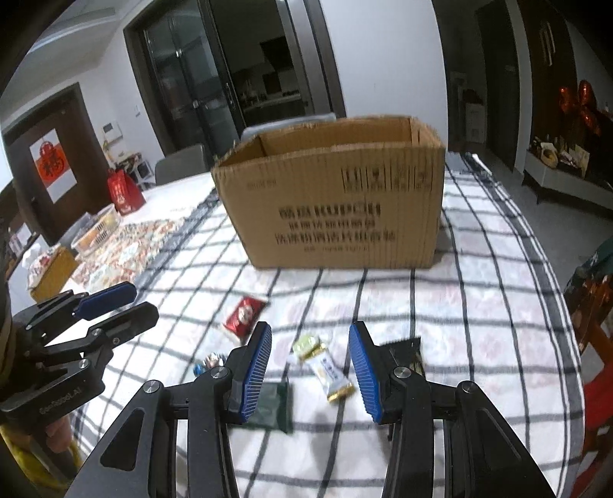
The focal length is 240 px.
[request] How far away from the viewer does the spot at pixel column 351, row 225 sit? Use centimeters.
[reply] Close to 23.9 centimeters.
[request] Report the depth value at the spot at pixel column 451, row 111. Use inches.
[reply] About 92.0 inches from the camera.
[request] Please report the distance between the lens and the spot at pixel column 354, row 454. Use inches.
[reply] 5.7 inches, roughly.
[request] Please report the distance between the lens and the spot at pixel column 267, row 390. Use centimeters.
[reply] The depth is 19.4 centimeters.
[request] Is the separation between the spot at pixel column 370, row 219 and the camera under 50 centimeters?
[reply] yes
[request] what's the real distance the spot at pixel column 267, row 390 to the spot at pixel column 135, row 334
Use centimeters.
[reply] It's about 12.8 centimeters.
